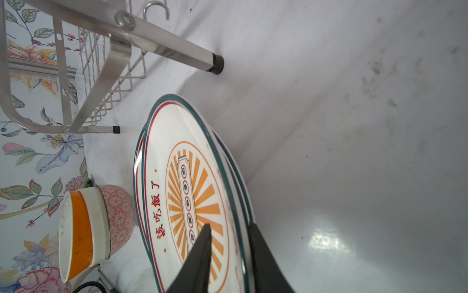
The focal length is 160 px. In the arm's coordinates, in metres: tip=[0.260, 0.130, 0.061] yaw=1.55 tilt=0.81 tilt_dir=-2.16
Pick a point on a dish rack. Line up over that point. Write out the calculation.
Dish rack: pixel (109, 27)
Spot straight below the gripper: (266, 202)
Error right in the picture: about -0.048 m
Error up in the picture: about 0.107 m
Picture right, in the arm's axes = (cos(yaw), sin(yaw)) = (cos(1.55), sin(1.55)) = (0.021, 1.000)
Picture up, in the arm's axes = (-sin(yaw), cos(yaw)) = (-1.000, 0.021)
Move = error right * picture right + error up * picture up = -0.048 * (0.021, 1.000) + 0.107 * (-1.000, 0.021) = (-0.108, -0.046) m
Target = tip + move = (0.260, 0.130) + (-0.108, -0.046) = (0.152, 0.084) m
Distance to move = sqrt((-0.108)^2 + (-0.046)^2) = 0.117 m
Lined up before moving (within 0.02 m)? 0.117 >= 0.02, so no
